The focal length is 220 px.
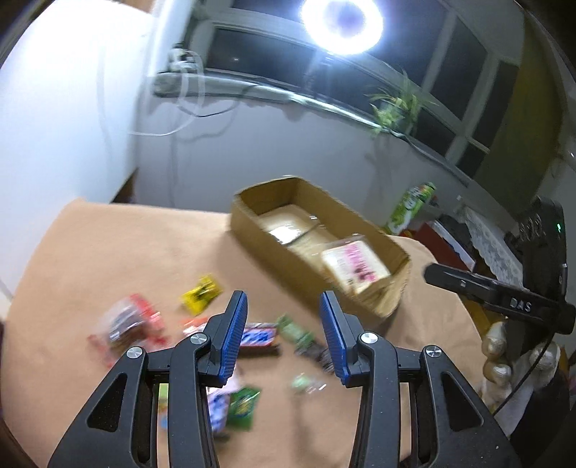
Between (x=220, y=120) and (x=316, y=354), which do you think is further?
(x=220, y=120)

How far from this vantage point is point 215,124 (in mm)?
595

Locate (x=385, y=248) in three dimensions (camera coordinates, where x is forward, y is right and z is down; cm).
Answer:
(35.1, 17.4, 1.6)

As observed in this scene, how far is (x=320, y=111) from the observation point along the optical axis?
0.62 m

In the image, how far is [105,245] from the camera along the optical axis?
0.23 metres

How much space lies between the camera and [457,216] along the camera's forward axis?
1.03 m

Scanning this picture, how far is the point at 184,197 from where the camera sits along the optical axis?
2.449 feet

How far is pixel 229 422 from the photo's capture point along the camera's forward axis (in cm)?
14.4

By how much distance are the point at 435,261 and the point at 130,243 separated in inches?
24.52

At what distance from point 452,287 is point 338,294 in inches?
4.93

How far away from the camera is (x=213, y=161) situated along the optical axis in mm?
680

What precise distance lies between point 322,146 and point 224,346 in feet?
2.44

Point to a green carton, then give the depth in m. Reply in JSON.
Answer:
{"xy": [411, 208], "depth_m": 0.875}

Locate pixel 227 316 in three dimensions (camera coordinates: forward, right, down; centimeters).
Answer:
(9.1, -2.5, 3.4)

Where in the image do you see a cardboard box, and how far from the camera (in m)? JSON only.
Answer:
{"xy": [252, 229], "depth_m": 0.286}

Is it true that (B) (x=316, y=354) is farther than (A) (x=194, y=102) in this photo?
No

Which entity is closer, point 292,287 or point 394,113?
point 292,287

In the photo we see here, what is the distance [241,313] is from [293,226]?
0.951ft

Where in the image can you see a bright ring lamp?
(341, 25)

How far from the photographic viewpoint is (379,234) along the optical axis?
35.1 centimetres

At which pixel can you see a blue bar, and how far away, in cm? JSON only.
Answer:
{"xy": [257, 337], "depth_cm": 20.6}
